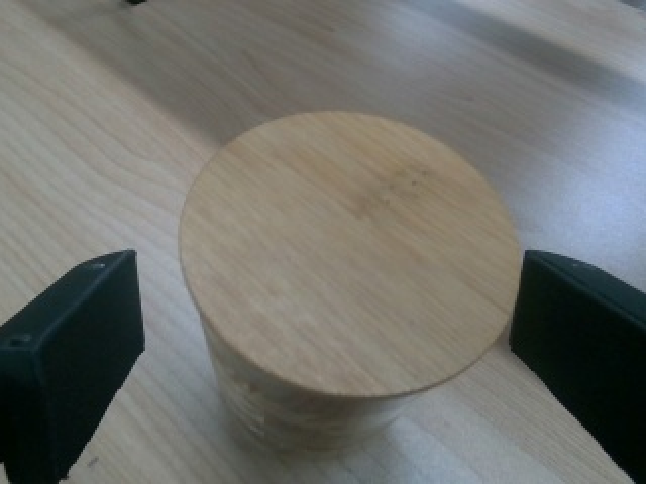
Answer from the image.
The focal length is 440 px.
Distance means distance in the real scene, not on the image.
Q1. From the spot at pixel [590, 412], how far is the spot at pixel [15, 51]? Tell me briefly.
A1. The distance is about 11.8 inches.

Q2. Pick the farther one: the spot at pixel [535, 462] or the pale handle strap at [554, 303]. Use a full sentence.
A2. I don't see the pale handle strap anywhere in the frame.

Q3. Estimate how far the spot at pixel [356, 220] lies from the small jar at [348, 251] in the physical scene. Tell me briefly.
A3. Best guess: 0.3 inches.

